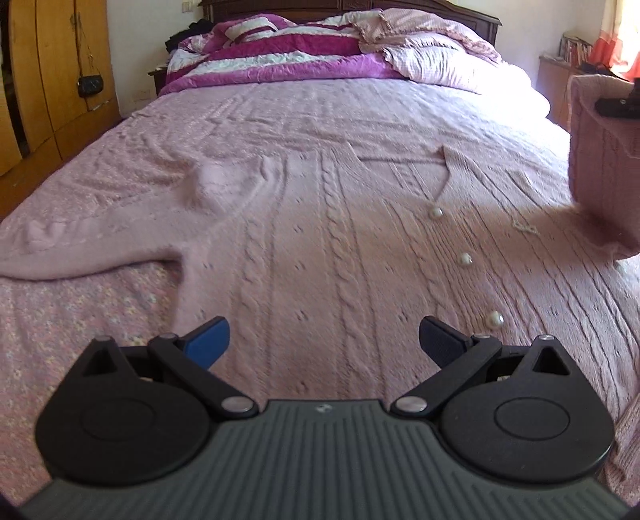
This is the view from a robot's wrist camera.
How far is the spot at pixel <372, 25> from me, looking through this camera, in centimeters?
Somewhere near 126 centimeters.
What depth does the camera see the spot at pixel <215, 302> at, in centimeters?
Close to 21 centimeters.
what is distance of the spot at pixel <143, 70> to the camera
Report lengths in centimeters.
It's roughly 171 centimeters from the lens.
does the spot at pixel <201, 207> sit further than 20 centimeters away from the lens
Yes.
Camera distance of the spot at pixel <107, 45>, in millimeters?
1471 millimeters, roughly.
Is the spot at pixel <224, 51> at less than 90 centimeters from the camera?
No.
